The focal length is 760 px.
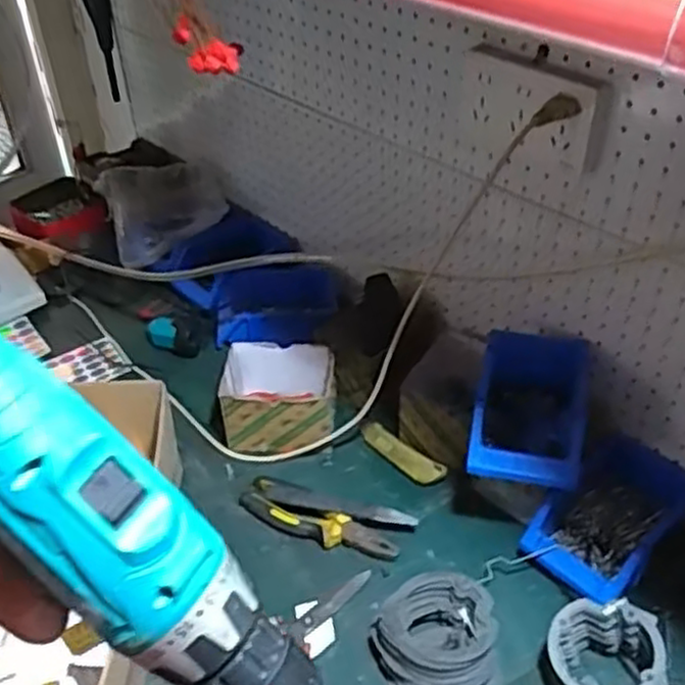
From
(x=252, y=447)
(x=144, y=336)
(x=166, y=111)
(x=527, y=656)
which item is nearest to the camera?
(x=527, y=656)

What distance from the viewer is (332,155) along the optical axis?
108.2 cm

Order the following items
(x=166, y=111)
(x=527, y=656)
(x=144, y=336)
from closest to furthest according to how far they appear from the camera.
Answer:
(x=527, y=656)
(x=144, y=336)
(x=166, y=111)

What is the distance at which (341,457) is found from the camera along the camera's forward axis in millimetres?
984

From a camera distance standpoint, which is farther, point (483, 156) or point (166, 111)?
point (166, 111)

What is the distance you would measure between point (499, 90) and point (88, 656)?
2.319 ft

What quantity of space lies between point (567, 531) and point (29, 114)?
1.05 meters

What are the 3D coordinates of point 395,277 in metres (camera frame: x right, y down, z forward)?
(0.074, -0.091, 1.066)

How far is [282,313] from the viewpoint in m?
1.13

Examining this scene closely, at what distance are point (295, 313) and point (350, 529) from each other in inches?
14.51

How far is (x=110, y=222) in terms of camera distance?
1407 mm

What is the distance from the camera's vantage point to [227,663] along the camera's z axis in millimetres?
269

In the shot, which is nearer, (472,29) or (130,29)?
(472,29)

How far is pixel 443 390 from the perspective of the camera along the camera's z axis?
103.7cm

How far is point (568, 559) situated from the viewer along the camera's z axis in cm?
81.4

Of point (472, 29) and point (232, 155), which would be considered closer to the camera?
point (472, 29)

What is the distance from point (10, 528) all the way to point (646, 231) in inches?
26.56

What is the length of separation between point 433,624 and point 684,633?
0.26 metres

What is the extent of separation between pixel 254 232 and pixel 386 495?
1.767 ft

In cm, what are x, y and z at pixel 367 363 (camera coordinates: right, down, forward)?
(3.2, 2.8, 100.2)

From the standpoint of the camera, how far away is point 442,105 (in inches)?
35.14

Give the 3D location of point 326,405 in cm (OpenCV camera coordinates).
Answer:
(-2.0, 7.8, 93.9)

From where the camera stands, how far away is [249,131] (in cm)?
121.5
